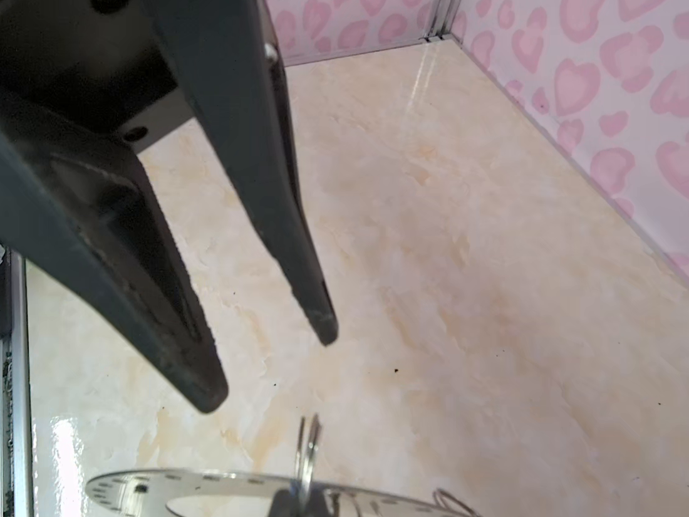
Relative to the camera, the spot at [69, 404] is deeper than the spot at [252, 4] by 28 cm.
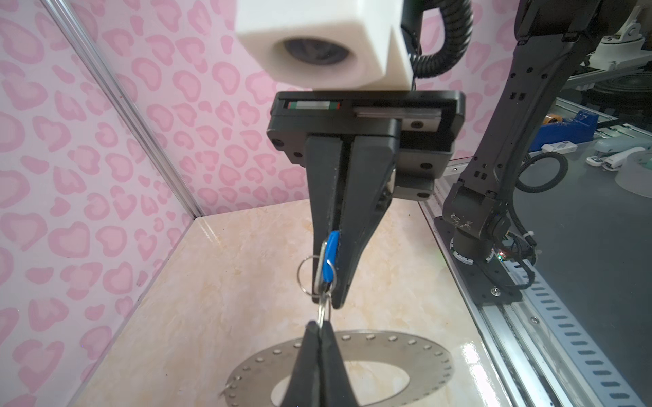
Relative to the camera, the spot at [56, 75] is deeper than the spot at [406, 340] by 38 cm.
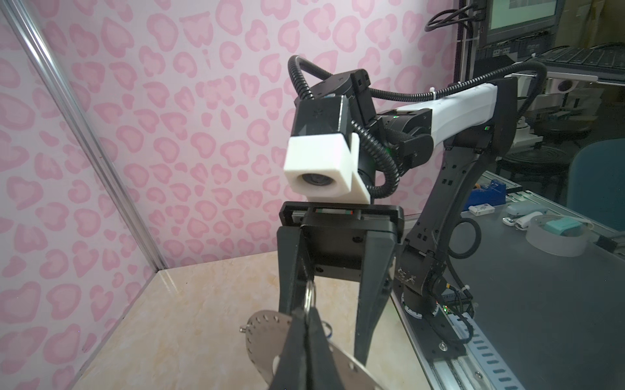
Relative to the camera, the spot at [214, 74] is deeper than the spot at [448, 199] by 21 cm.
